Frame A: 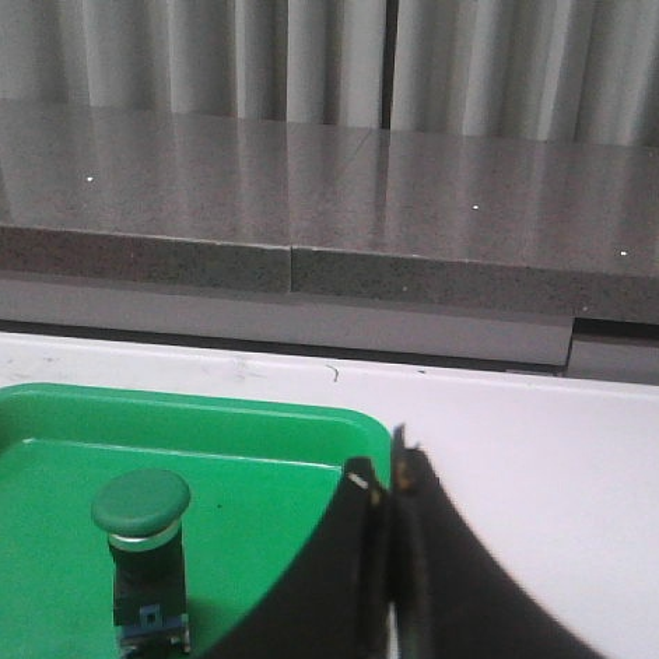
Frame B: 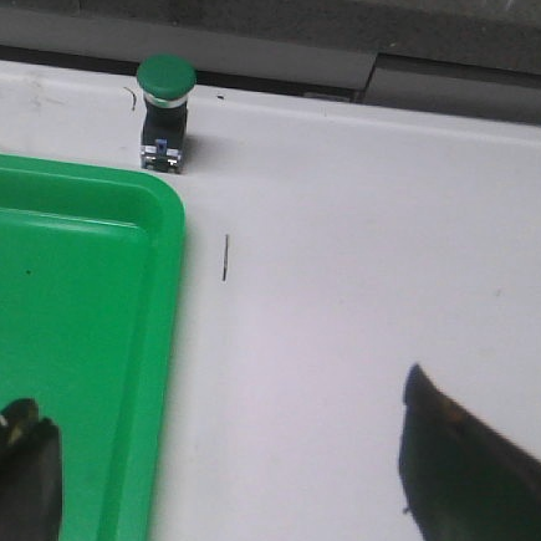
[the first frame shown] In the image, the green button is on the left.
